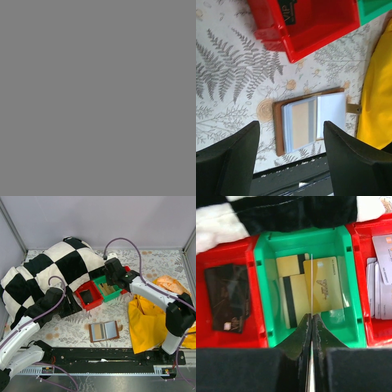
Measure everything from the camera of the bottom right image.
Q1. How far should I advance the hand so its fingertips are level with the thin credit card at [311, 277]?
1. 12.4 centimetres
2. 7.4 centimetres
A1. 1.

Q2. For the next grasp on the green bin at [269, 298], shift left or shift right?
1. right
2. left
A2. 2.

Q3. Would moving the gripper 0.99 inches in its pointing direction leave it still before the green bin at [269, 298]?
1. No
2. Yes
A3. 2.

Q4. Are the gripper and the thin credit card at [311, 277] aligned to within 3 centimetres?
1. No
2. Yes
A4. 1.

